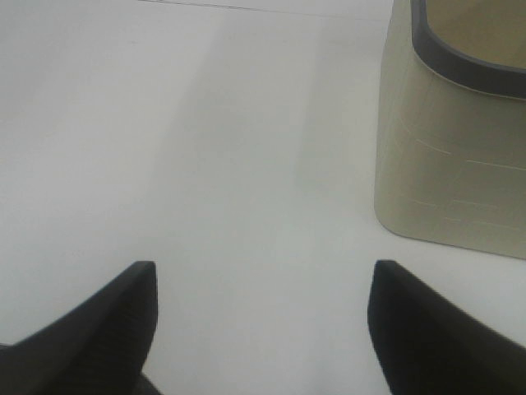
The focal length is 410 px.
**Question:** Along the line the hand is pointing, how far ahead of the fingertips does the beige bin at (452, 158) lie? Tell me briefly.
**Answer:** About 191 millimeters along the axis.

